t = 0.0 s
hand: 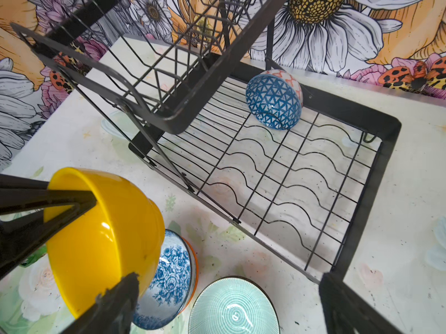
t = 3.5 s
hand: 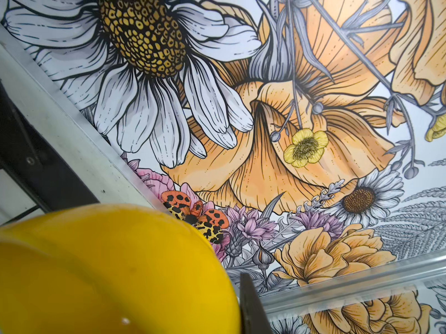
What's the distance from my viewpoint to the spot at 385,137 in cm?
26.6 cm
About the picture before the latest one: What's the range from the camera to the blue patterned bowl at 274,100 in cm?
34.4 cm
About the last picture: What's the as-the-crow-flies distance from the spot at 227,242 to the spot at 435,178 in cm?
37.3 cm
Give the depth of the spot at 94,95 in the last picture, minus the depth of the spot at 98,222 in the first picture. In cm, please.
8.6 cm
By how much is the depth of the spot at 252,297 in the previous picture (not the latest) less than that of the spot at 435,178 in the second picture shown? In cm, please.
4.3 cm
